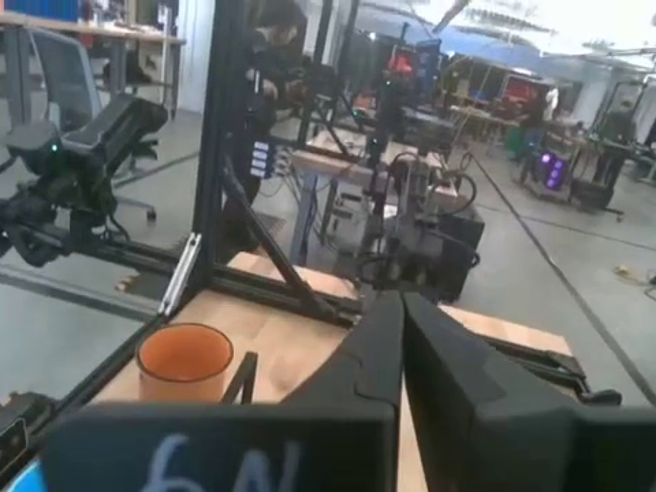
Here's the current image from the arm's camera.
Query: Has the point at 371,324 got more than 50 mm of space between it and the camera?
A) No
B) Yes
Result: B) Yes
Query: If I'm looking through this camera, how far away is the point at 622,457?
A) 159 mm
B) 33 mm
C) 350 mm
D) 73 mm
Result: B) 33 mm
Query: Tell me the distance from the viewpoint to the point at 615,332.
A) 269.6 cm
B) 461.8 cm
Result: A) 269.6 cm
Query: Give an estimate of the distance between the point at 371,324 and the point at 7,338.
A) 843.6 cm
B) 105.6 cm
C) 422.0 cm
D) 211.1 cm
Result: D) 211.1 cm
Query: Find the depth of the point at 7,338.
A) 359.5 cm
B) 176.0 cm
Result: B) 176.0 cm
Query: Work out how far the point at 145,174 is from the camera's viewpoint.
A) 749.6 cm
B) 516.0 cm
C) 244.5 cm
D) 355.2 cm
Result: D) 355.2 cm
